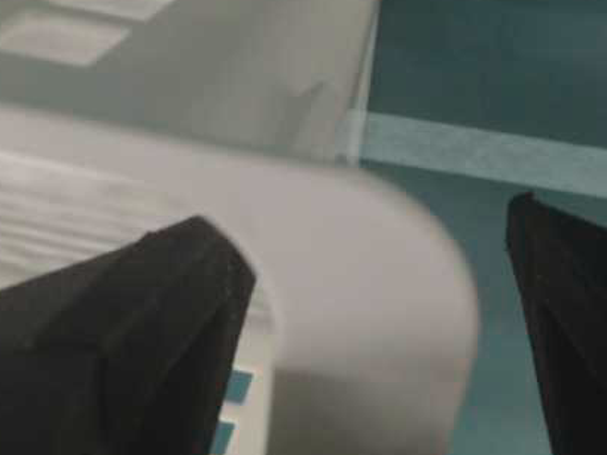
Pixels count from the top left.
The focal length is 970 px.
The estimated depth of the spot at (441, 66) from the camera is 186 mm.
The estimated depth of the spot at (514, 437) from the camera is 236 mm.
The estimated depth of the spot at (442, 8) from the camera is 180 mm.
The estimated depth of the spot at (493, 446) from the camera is 239 mm.
The estimated depth of the spot at (438, 112) from the camera is 192 mm.
The estimated depth of the spot at (380, 225) from the camera is 81 mm.
In camera coordinates, the spot at (347, 287) has a depth of 85 mm.
